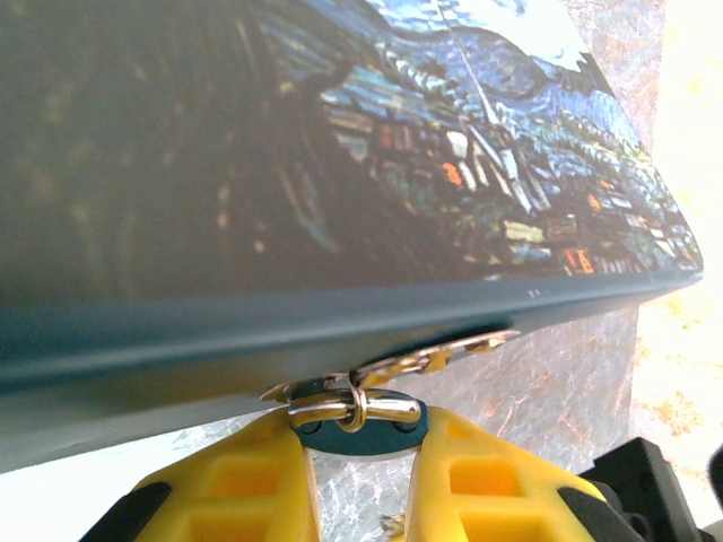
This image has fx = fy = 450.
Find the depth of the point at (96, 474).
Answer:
13.7 centimetres
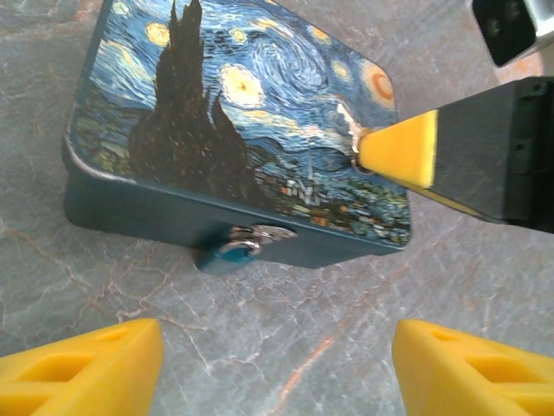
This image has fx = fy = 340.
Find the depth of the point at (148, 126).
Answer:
12.5 centimetres
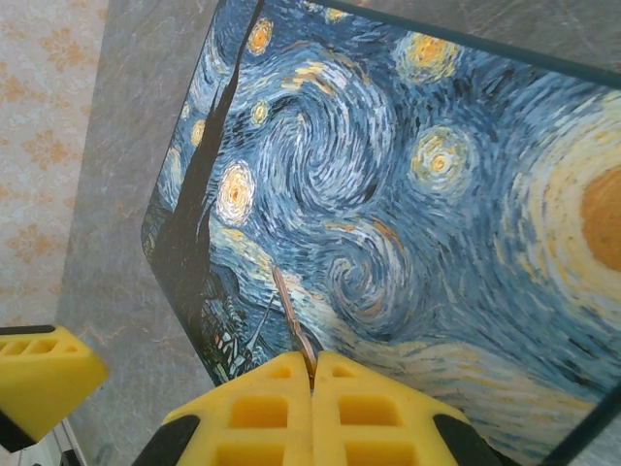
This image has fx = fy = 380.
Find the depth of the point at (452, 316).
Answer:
7.7 centimetres
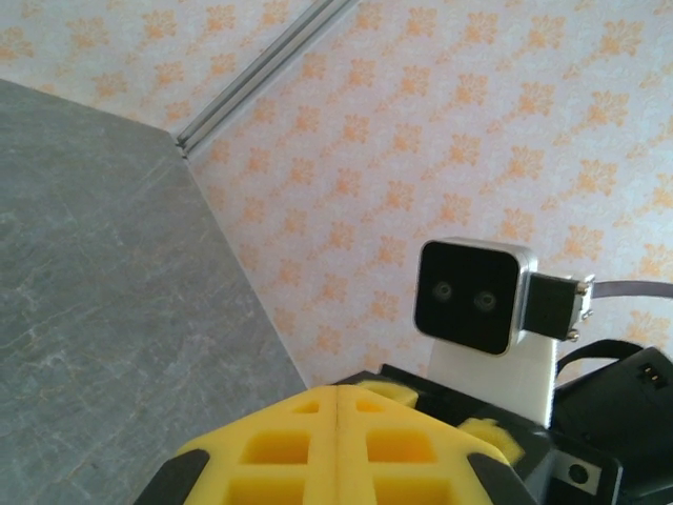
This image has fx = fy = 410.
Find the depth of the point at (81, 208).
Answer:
50.1 centimetres
